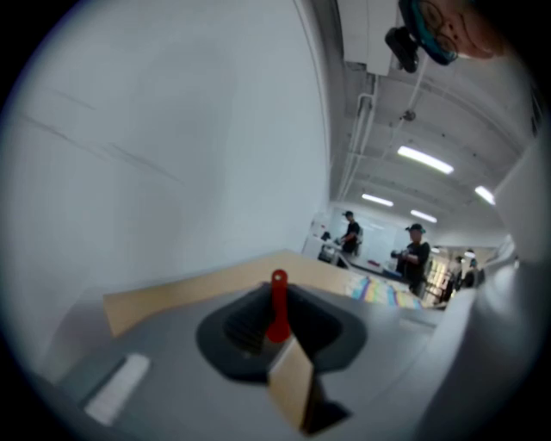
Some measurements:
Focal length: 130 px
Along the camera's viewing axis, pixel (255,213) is 549 mm out.
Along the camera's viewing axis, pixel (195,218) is 302 mm out.
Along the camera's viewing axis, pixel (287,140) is 602 mm out.
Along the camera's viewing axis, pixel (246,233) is 536 mm out.
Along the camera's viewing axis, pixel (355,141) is 1876 mm out.
